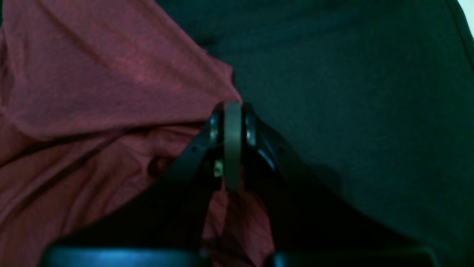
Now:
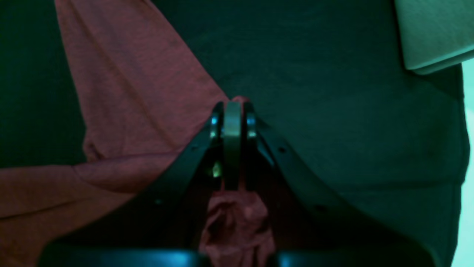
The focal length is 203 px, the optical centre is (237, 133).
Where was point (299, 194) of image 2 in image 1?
on the gripper
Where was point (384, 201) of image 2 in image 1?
[350, 20]
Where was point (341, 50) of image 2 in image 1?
out of view
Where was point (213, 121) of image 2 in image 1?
on the gripper
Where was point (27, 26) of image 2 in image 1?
out of view
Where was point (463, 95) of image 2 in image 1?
out of view
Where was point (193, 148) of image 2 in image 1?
on the gripper
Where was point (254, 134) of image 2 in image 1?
on the gripper
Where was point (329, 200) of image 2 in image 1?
on the gripper
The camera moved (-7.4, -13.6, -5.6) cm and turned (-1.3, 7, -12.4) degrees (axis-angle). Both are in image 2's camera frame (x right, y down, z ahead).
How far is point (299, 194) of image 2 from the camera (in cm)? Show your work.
Same point in image 1: it moves with the camera, so can't triangulate
Depth by eye: about 6.0 cm
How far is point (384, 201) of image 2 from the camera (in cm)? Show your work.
Same point in image 1: (350, 20)
Lens distortion: small
Corrected for the turn = (350, 20) rotated by (1.3, -7, 12.4) degrees = (341, 44)
Shift in y = 44 - 201 = -157 px
Pixels from centre = 44 - 133 = -89 px
Depth = (focal length * move down - pixels from centre * move ahead) / shift = (203 * (-13.6) - (-89) * (-5.6)) / (-157) = (-2760.8 - 498.4) / (-157) = -3259.2 / (-157) = 20.8 cm
